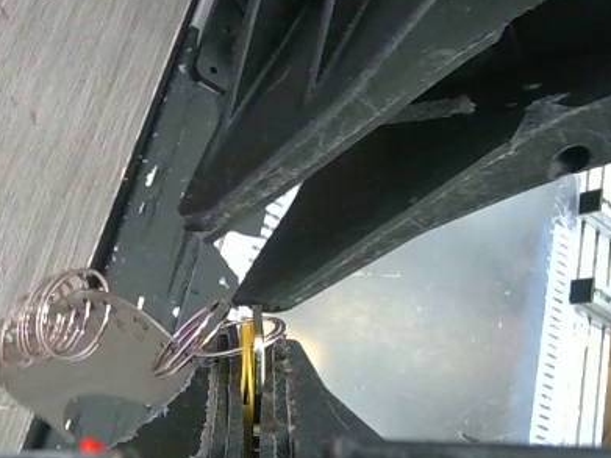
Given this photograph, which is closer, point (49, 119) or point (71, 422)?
point (71, 422)

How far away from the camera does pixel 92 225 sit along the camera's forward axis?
0.409 metres

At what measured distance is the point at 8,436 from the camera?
352 mm

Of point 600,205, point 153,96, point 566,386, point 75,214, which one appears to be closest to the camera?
point 75,214

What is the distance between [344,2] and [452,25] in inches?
1.23

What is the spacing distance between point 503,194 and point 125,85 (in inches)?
14.19

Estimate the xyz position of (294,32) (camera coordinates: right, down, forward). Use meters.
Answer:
(-0.003, -0.049, 0.157)

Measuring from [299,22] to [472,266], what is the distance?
1.653 feet

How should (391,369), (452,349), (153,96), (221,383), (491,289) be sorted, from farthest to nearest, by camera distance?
(491,289) → (452,349) → (391,369) → (153,96) → (221,383)

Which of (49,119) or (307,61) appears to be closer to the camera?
(307,61)

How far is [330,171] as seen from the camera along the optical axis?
0.155 m

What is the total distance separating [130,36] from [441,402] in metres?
0.410

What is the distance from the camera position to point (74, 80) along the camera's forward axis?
0.421 m

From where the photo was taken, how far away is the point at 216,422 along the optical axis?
8.6 cm

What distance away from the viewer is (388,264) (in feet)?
1.829

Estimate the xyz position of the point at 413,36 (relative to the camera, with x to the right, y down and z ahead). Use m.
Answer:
(0.020, -0.036, 0.121)

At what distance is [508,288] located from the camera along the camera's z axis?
0.651 m

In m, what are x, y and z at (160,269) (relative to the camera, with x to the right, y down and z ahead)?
(-0.103, 0.029, 0.430)

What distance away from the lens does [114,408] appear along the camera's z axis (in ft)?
1.285

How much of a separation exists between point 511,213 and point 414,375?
23.1 centimetres

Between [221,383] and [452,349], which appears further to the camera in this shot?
[452,349]

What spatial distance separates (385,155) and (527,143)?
3.2 cm

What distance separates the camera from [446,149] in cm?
14.3
